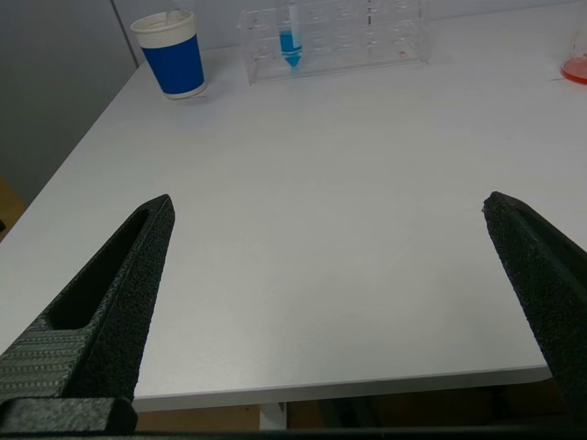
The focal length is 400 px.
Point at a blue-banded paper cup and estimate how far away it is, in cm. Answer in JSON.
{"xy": [167, 40], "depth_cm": 46.2}
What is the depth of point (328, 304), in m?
0.254
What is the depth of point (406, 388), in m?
0.217
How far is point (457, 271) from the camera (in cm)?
25.9
